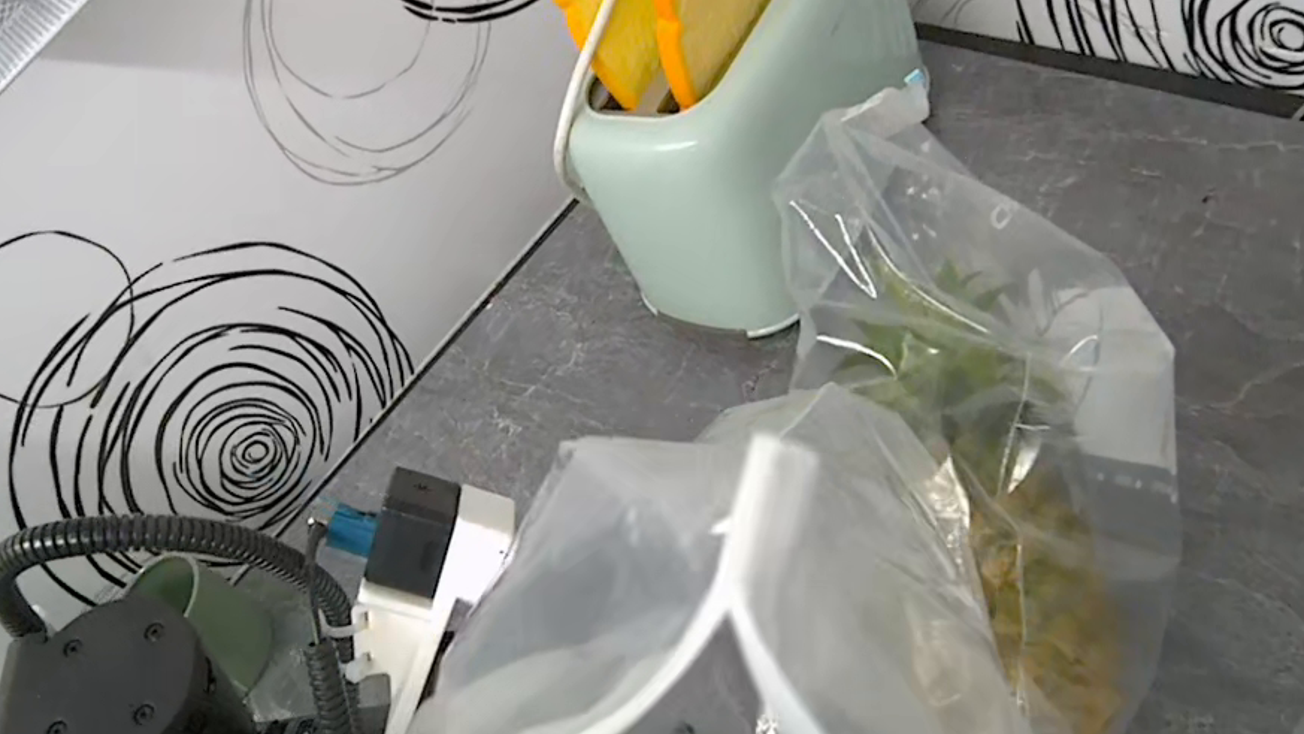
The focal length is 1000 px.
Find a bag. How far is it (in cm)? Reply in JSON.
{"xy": [968, 311], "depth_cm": 40.5}
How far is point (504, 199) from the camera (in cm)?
84.5
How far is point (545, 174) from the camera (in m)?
0.858
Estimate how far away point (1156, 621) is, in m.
0.395
